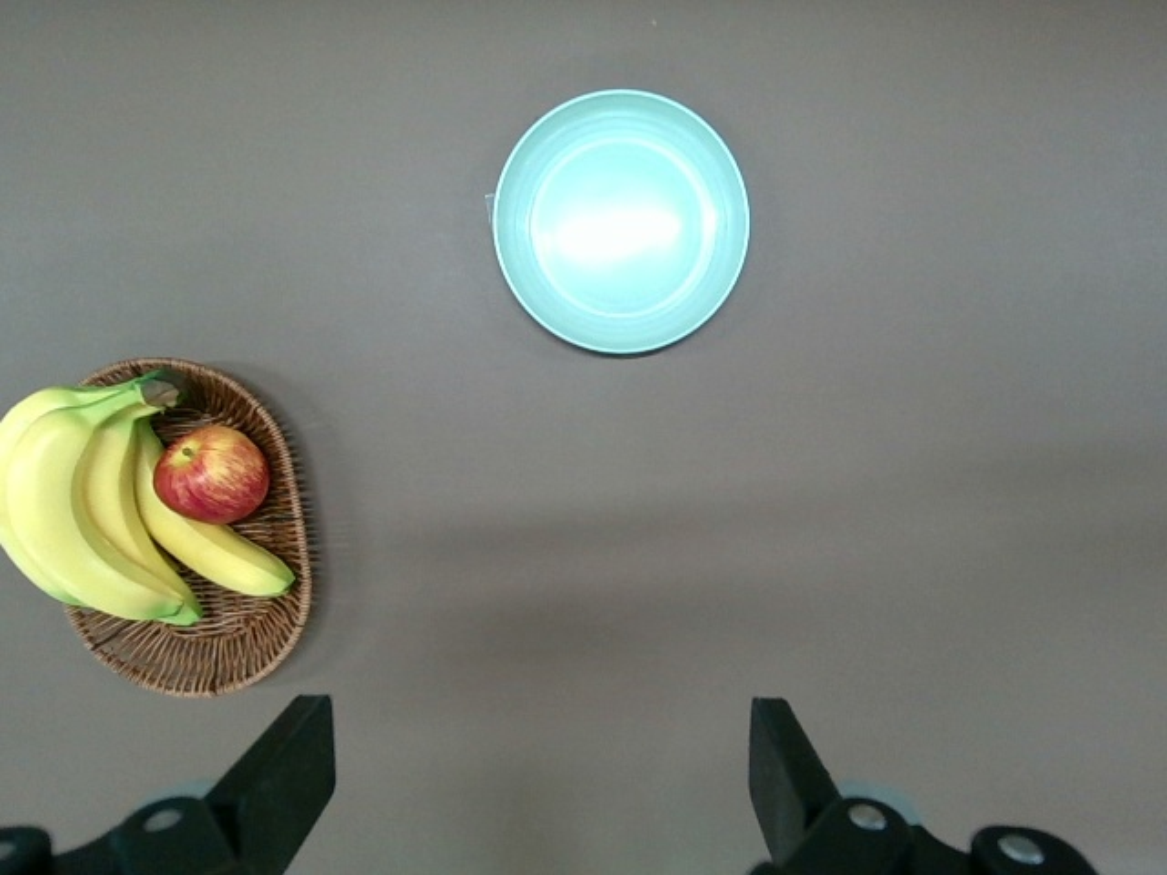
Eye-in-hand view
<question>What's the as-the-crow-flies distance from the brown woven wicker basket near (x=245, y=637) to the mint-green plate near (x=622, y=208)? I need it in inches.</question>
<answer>18 inches.</answer>
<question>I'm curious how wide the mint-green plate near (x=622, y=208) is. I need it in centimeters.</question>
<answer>20 centimeters.</answer>
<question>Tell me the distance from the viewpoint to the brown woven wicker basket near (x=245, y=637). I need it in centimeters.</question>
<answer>59 centimeters.</answer>
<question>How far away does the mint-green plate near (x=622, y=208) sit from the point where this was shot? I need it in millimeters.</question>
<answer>555 millimeters.</answer>
